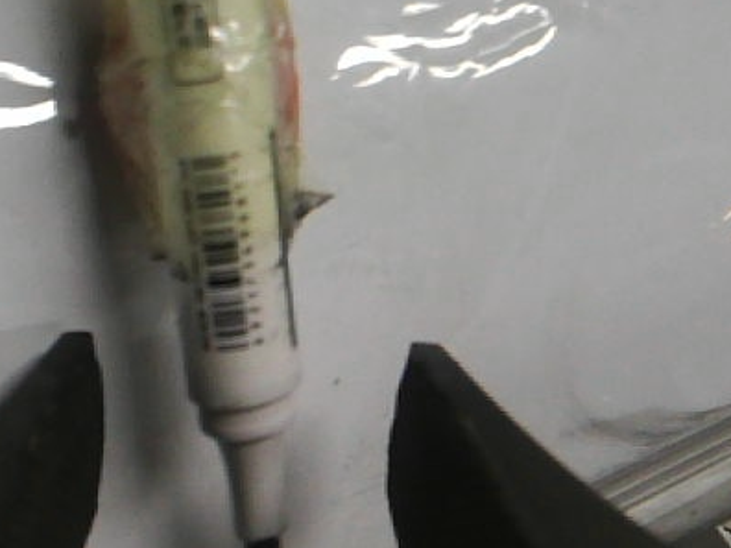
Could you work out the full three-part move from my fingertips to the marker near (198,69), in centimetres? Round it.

The arm brings its fingertips to the marker near (198,69) by translating the gripper 1cm left, 4cm up and 1cm forward.

